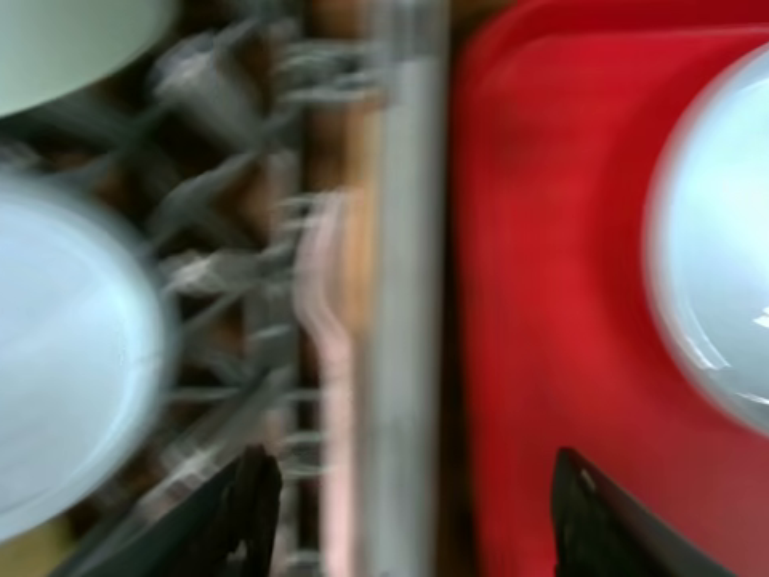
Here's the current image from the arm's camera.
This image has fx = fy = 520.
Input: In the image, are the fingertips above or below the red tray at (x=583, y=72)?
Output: Below.
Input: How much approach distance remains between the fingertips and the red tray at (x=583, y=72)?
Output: 17.8cm.
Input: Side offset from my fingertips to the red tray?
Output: Right by 7.5cm.
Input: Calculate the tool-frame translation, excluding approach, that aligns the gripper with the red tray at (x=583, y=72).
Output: Right by 7.5cm; up by 5.8cm.
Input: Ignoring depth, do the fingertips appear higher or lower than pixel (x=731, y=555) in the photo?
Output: Higher.
